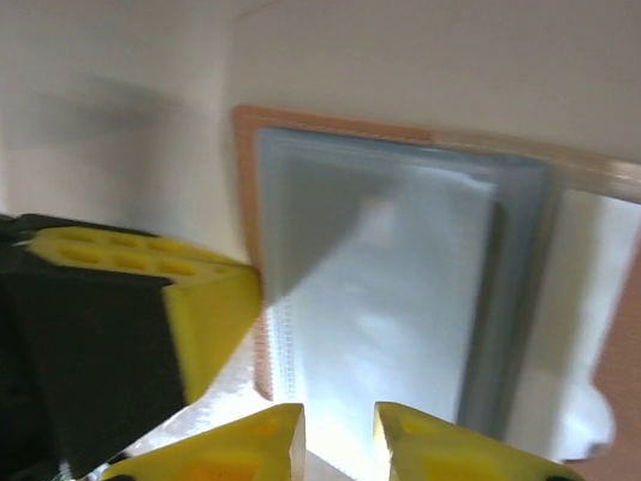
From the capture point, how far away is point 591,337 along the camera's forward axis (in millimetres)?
89

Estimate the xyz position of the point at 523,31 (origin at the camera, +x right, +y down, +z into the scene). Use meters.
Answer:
(0.037, -0.038, 0.086)

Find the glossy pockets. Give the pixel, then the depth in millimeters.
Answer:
(384, 281), 108 millimeters

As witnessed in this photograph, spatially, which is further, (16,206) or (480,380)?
(16,206)

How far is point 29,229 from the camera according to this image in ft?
0.43

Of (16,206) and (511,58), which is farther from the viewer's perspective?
(16,206)

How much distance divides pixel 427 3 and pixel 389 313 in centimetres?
6.7

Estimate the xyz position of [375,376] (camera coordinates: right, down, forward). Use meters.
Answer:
(0.014, 0.035, 0.119)

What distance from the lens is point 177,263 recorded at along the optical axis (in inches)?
5.34

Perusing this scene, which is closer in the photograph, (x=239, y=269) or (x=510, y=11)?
(x=510, y=11)

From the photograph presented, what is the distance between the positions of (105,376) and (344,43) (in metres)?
0.10

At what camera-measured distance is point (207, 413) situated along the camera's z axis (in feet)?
0.68

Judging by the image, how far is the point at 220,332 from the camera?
5.19 inches

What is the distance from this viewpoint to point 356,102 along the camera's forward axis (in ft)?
0.37

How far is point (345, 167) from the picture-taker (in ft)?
0.35

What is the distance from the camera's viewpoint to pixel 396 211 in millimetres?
100

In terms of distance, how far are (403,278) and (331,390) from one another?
4.6 cm

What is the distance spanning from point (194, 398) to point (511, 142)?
10.1 cm
